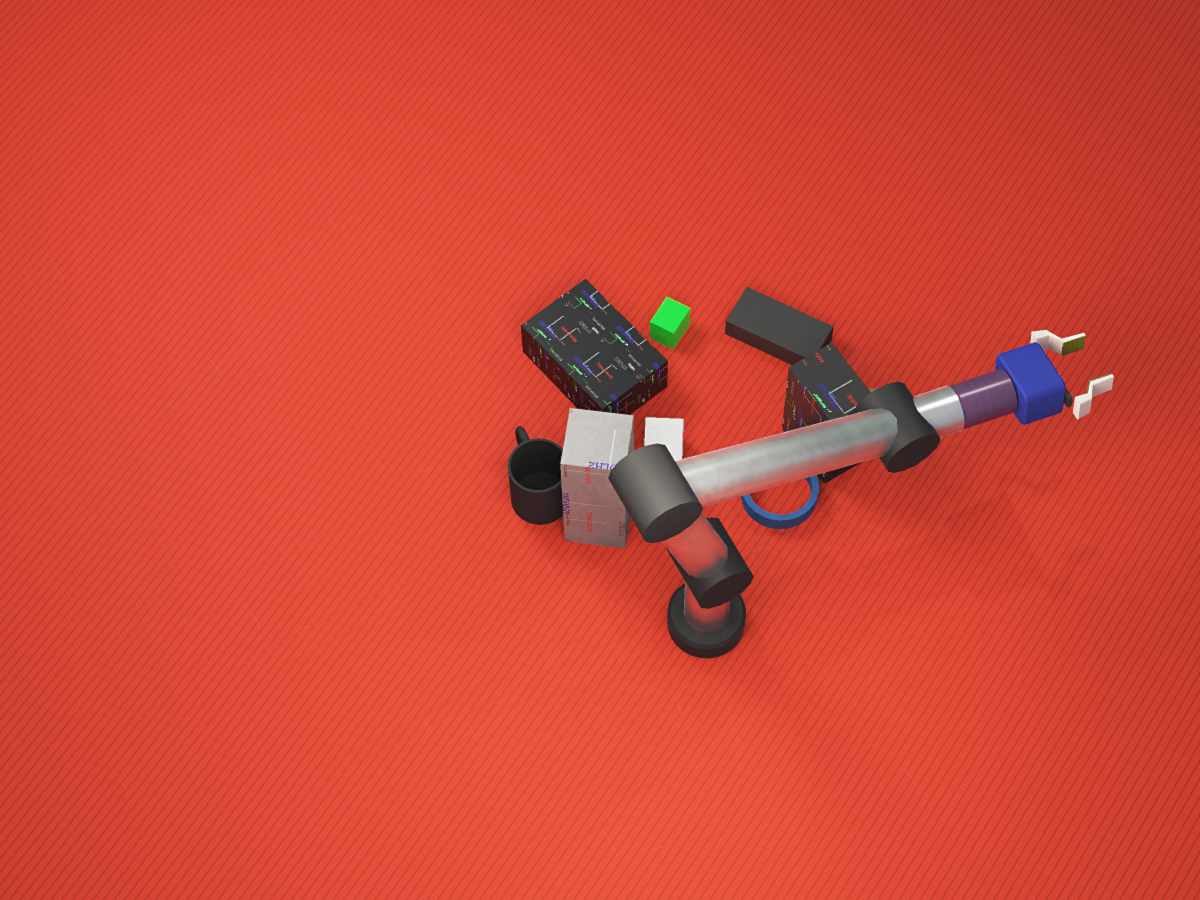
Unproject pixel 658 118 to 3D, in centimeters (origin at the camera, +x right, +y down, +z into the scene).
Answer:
(7.6, -42.8, 320.5)

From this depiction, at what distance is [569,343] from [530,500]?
0.21 metres

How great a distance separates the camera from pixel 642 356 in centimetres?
296.5

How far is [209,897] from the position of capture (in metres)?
2.73

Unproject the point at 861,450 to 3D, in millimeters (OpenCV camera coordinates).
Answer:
(281, 1, 2670)

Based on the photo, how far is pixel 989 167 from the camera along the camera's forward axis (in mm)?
3164

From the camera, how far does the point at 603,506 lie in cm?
282.7

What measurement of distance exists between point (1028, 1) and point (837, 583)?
0.90 metres

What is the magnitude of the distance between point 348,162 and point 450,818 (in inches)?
35.25

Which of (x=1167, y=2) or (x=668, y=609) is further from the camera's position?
(x=1167, y=2)

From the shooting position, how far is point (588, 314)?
2.99 metres

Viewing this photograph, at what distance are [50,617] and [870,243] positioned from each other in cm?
110.1

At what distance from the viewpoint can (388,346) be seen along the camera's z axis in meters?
3.05

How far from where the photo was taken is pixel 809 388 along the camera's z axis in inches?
111.91

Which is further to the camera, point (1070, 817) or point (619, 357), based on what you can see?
point (619, 357)

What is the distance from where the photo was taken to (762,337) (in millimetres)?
3012
